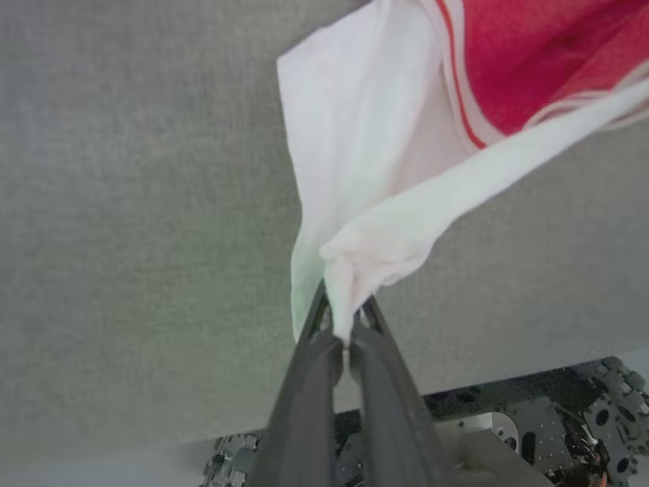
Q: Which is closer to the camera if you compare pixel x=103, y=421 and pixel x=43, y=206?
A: pixel x=43, y=206
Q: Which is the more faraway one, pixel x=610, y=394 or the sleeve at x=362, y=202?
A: pixel x=610, y=394
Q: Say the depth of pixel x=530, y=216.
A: 15.0 cm
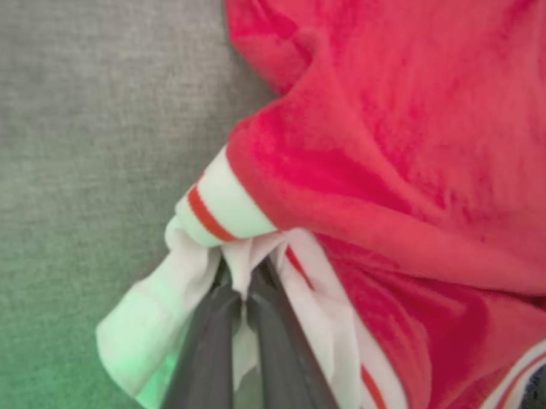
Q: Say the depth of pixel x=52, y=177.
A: 6.7 cm
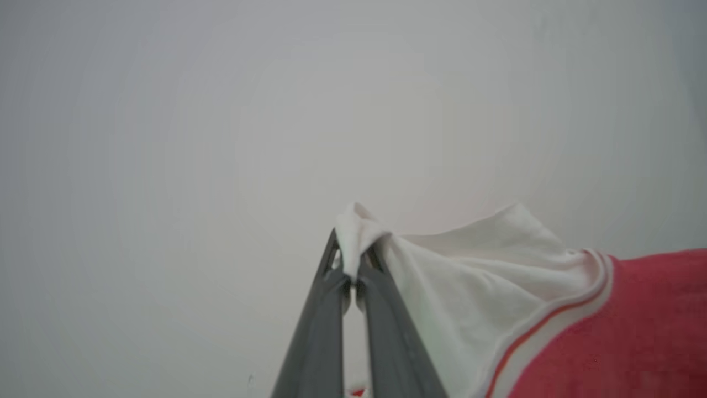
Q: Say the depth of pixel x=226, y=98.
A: 30.5 cm
